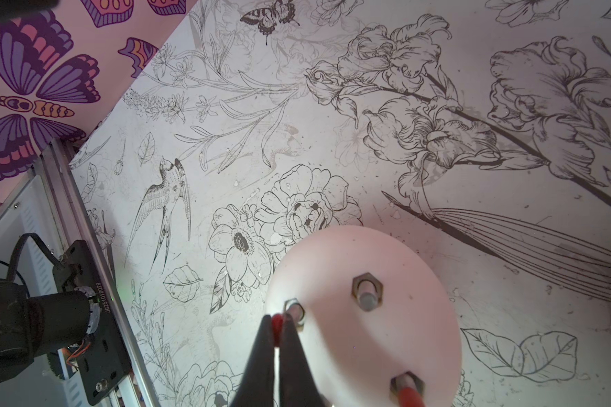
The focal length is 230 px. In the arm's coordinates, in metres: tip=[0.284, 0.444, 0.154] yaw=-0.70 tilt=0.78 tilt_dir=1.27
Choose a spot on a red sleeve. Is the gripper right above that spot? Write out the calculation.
Red sleeve: pixel (276, 322)
Going straight down, the gripper lands at: (295, 314)
Error right in the image ≈ 0.001 m
Error up in the image ≈ 0.003 m
Image right, in the arm's axes = (cos(yaw), sin(yaw)) = (cos(-0.70), sin(-0.70)) = (0.765, -0.644)
Image up, in the arm's axes = (-sin(yaw), cos(yaw)) = (0.644, 0.765)
Move = error right × image right + error up × image up = 0.001 × (0.765, -0.644) + 0.003 × (0.644, 0.765) = (0.003, 0.002) m
Target = tip + move = (0.284, 0.444) + (0.003, 0.002) = (0.287, 0.446) m
Distance to move = √(0.003² + 0.002²) = 0.004 m
Lined up (within 0.02 m)? 0.004 < 0.02, so yes
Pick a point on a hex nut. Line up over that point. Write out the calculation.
Hex nut: pixel (357, 283)
Going straight down, the gripper lands at: (295, 314)
Error right in the image ≈ 0.031 m
Error up in the image ≈ 0.016 m
Image right, in the arm's axes = (cos(yaw), sin(yaw)) = (cos(-0.70), sin(-0.70)) = (0.765, -0.644)
Image up, in the arm's axes = (-sin(yaw), cos(yaw)) = (0.644, 0.765)
Move = error right × image right + error up × image up = 0.031 × (0.765, -0.644) + 0.016 × (0.644, 0.765) = (0.034, -0.008) m
Target = tip + move = (0.284, 0.444) + (0.034, -0.008) = (0.318, 0.436) m
Distance to move = √(0.034² + (-0.008)²) = 0.035 m
Already lined up (within 0.02 m)? 0.035 ≥ 0.02, so no
